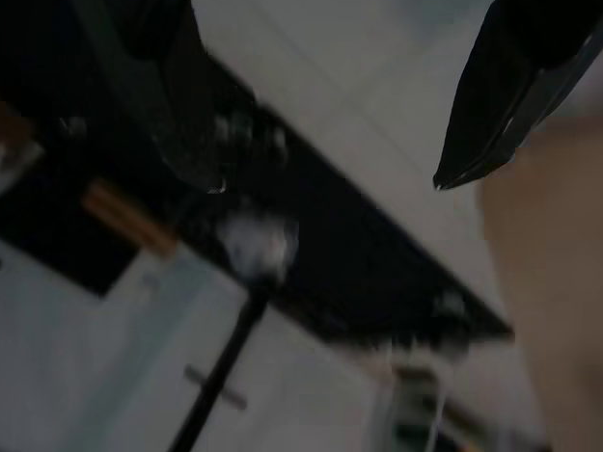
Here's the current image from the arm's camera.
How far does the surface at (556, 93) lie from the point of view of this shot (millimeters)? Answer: 70 millimeters.
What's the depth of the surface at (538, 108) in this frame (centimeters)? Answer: 7.2 centimeters.
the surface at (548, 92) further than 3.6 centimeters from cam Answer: Yep.
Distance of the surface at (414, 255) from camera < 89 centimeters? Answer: Nope.
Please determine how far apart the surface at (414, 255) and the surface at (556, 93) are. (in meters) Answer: 1.130 meters.
